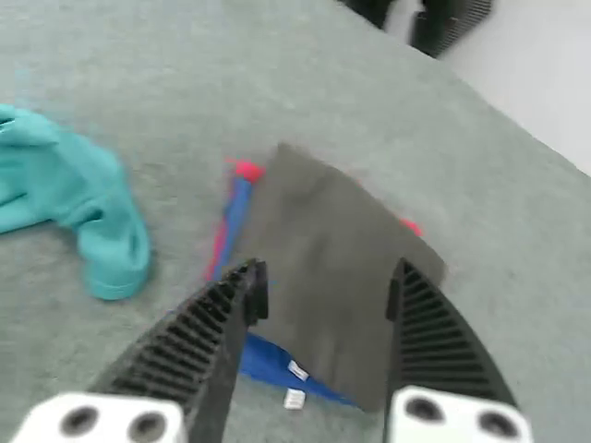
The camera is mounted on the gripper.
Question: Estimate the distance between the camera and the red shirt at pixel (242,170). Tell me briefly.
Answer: 34.6 centimeters from the camera.

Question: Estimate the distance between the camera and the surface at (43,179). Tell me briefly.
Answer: 28.7 centimeters from the camera.

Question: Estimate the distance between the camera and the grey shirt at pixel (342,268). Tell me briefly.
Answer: 32.0 centimeters from the camera.

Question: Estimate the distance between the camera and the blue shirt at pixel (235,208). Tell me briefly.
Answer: 32.0 centimeters from the camera.

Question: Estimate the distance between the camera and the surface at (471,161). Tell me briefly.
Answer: 44.6 centimeters from the camera.

